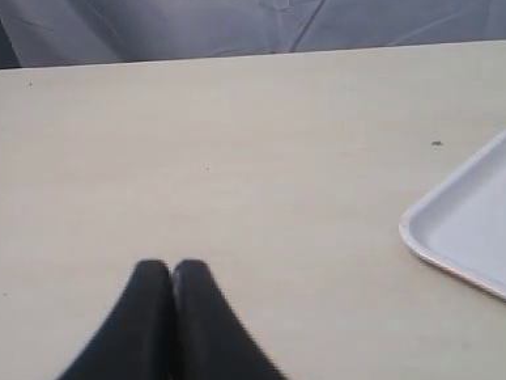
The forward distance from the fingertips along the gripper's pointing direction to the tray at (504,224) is 264 millimetres.
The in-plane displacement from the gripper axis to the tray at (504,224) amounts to 211 millimetres to the right and 127 millimetres down.
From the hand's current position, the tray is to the right.
